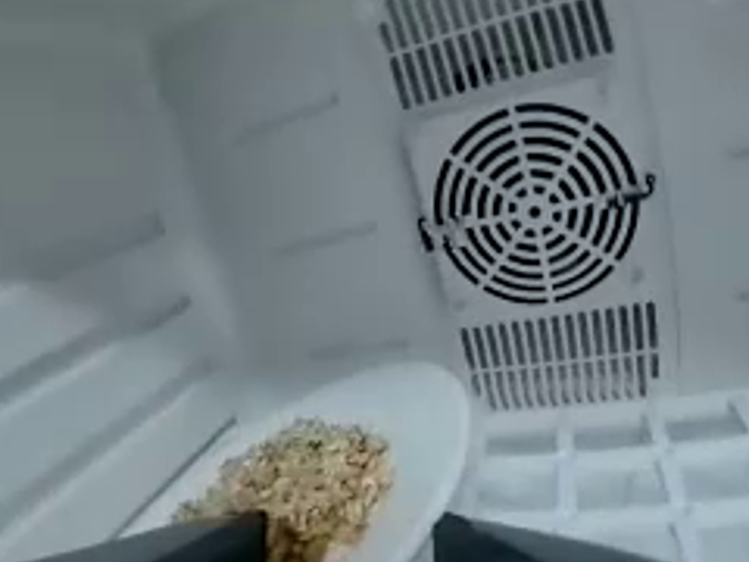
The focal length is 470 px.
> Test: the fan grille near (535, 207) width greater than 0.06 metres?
Yes.
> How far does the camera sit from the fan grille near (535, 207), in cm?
17.5 centimetres.
